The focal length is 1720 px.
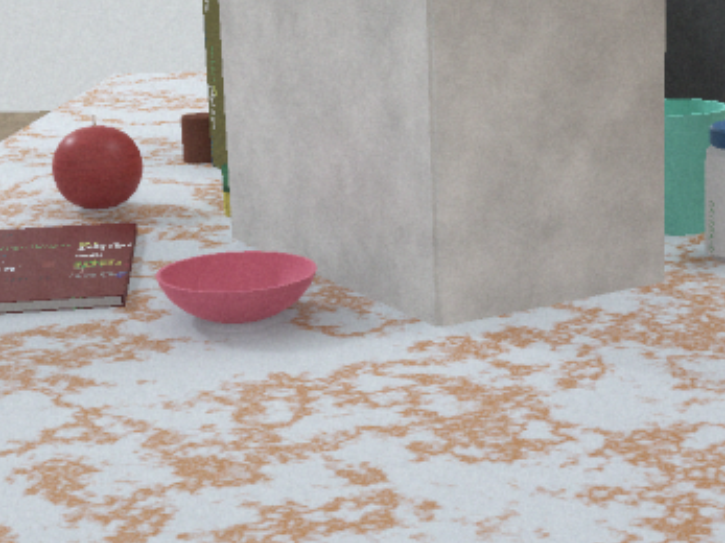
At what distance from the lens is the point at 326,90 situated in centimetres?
126.1

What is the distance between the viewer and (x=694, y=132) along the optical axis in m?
1.37

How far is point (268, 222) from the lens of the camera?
1385mm

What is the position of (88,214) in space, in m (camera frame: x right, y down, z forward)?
(-0.249, -0.052, 1.562)

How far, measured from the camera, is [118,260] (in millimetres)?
1355

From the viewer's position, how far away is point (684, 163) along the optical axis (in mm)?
1378

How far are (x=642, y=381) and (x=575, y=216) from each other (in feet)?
0.64

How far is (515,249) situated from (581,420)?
231mm

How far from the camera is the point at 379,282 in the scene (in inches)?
48.74

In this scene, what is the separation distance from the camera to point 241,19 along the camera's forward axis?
4.492 feet

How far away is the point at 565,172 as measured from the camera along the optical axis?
120.1 cm

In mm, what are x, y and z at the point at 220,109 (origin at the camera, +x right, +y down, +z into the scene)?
(-142, -161, 1711)

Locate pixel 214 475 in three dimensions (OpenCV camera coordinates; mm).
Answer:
(-80, 109, 926)

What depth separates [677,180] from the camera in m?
1.38

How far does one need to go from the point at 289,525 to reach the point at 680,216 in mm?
636

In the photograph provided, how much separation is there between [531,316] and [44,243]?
0.44 m
